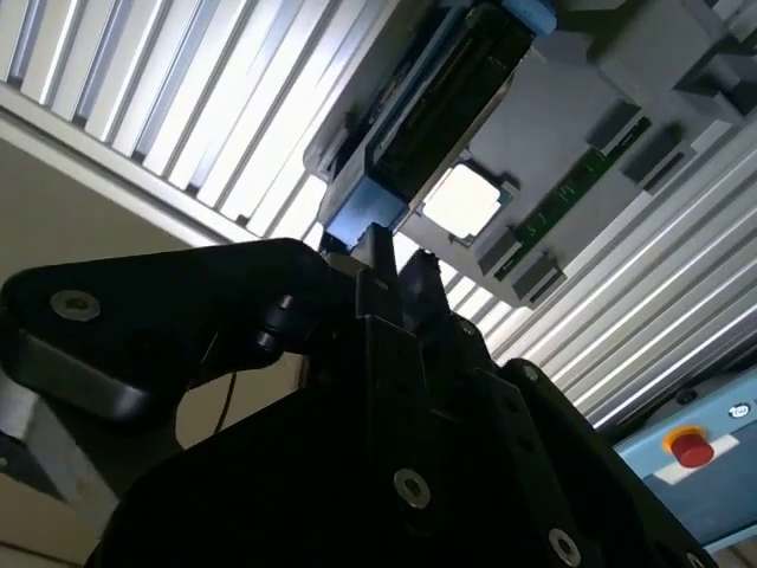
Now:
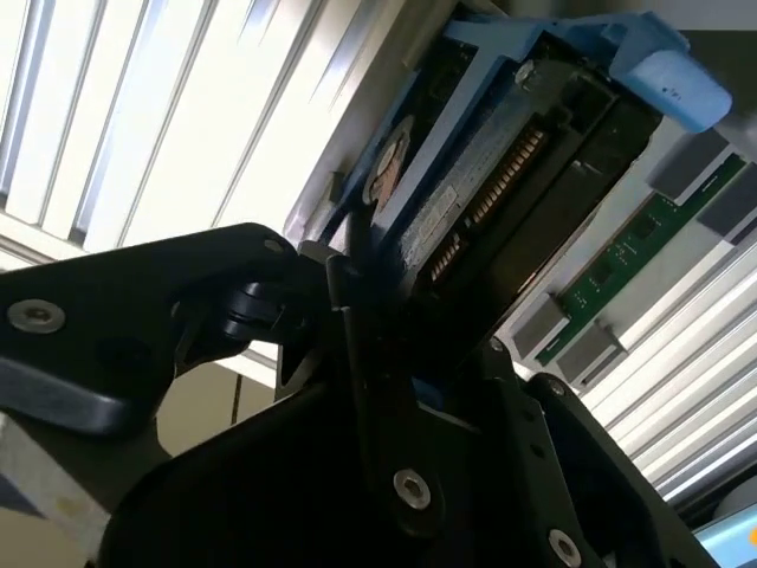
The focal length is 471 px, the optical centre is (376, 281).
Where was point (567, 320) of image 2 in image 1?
[519, 244]
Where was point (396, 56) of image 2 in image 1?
[399, 26]
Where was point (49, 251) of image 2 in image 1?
[113, 167]
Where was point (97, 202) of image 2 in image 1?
[157, 129]
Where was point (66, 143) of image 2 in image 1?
[139, 79]
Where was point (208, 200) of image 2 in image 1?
[246, 132]
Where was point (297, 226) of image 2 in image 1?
[314, 156]
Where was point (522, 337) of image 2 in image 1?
[484, 261]
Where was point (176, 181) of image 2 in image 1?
[222, 115]
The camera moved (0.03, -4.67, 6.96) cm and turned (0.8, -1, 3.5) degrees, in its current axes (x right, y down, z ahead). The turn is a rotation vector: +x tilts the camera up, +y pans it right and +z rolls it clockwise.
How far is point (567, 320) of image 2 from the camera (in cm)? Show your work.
Match in image 1: (519, 244)
Lens distortion: small
With the camera's turn undone = (519, 244) rotated by (-0.8, 1, -3.5) degrees = (526, 241)
Disparity in y = 241 - 320 = -79 px
Pixels from centre = 241 - 281 = -40 px
Depth = (focal length * move down - pixels from centre * move ahead) / disparity = (471 * (-4.67) - (-40) * 6.96) / (-79) = (-2199.57 - (-278.4)) / (-79) = -1921.17 / (-79) = 24.3 cm
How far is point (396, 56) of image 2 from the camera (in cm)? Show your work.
Match in image 1: (399, 26)
Lens distortion: small
With the camera's turn undone = (399, 26) rotated by (-0.8, 1, -3.5) degrees = (392, 33)
Disparity in y = 33 - 56 = -23 px
Pixels from centre = 33 - 281 = -248 px
Depth = (focal length * move down - pixels from centre * move ahead) / disparity = (471 * (-4.67) - (-248) * 6.96) / (-23) = (-2199.57 - (-1726.08)) / (-23) = -473.49 / (-23) = 20.6 cm
